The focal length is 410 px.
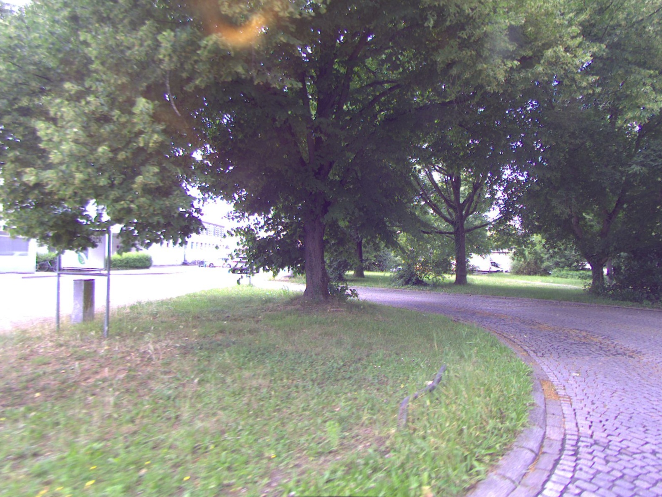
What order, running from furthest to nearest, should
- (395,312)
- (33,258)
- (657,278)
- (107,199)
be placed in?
1. (33,258)
2. (657,278)
3. (395,312)
4. (107,199)

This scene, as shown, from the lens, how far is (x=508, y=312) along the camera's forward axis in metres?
10.8

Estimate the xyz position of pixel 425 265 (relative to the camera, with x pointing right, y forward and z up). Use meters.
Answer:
(4.94, 21.18, -0.87)

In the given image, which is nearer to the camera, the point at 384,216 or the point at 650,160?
the point at 384,216

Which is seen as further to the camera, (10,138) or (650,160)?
(650,160)

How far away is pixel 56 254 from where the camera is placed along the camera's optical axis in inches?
240

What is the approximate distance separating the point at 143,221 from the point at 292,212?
587cm

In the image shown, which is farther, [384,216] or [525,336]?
[384,216]

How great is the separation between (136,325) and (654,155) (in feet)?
42.5

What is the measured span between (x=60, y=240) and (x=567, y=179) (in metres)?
12.9

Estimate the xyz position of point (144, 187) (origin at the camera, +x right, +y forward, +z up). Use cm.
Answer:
(-220, 487, 69)

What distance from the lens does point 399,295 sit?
15381 millimetres

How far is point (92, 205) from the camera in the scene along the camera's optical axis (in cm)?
451

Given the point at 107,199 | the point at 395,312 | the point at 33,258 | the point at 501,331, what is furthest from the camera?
the point at 33,258

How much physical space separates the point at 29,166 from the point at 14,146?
386 millimetres

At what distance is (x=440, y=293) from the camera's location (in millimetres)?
16295

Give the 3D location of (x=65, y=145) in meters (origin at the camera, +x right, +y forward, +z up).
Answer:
(-2.90, 4.55, 1.09)

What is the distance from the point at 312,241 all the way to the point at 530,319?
5.62 metres

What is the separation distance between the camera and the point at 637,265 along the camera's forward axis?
43.1 ft

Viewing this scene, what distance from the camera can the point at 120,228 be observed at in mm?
4986

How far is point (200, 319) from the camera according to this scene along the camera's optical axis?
7985 mm

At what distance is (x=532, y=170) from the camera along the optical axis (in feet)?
38.4

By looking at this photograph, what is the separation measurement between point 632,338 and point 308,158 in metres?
7.93
